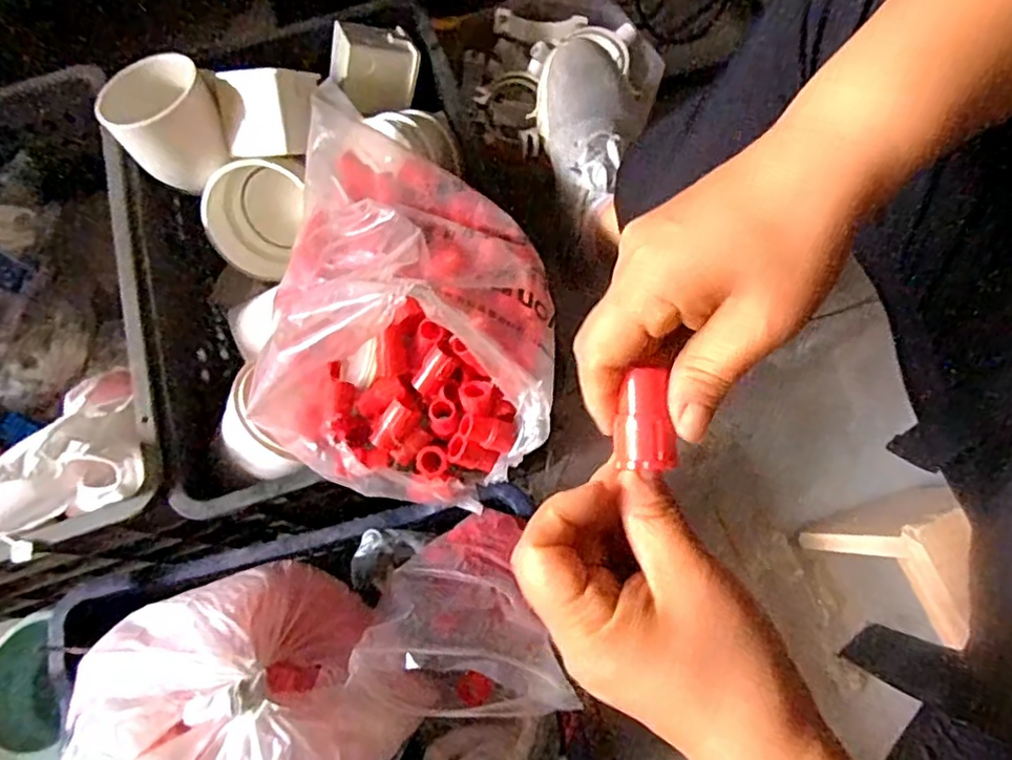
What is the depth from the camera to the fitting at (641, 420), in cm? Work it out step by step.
Opposite edges: (642, 366), (646, 472)
True span parallel to the image plane ~ 4.0 cm
Apparent span = sqrt((646 - 642)**2 + (472 - 366)**2) = 106 px
Focal length ~ 630 px
Distance = focal length * true span / apparent span = 630 * 4.0 / 106 = 23.8 cm
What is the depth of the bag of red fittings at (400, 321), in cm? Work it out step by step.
Opposite edges: (333, 84), (333, 483)
True span parallel to the image plane ~ 30.2 cm
Apparent span = 483 - 84 = 399 px
Distance = focal length * true span / apparent span = 630 * 30.2 / 399 = 47.7 cm
